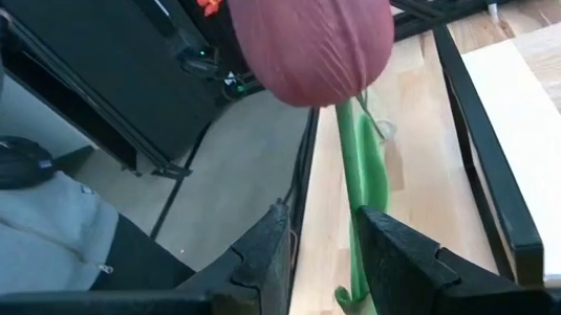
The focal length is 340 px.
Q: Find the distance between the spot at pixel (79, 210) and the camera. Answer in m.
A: Approximately 0.616 m
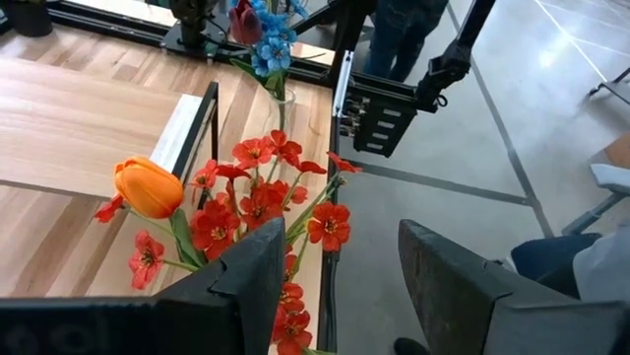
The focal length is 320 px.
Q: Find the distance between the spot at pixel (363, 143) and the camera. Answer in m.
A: Approximately 0.927 m
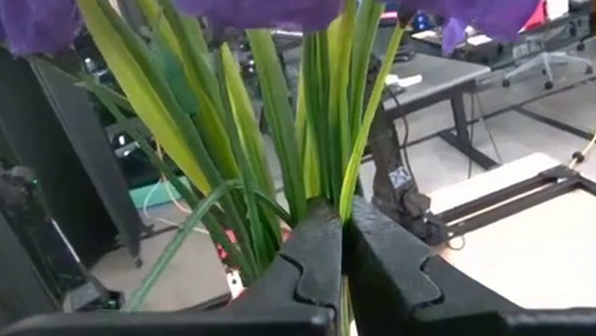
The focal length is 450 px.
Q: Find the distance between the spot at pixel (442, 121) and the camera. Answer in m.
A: Approximately 3.469 m
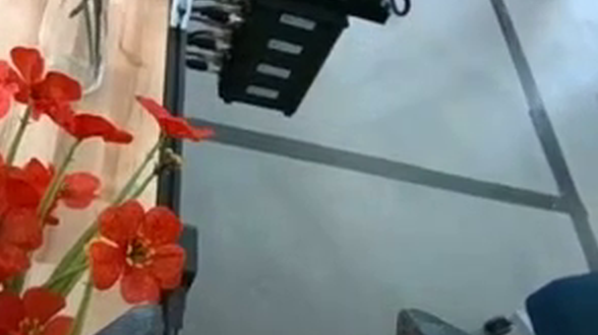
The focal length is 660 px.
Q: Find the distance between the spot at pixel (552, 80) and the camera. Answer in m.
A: Approximately 2.609 m
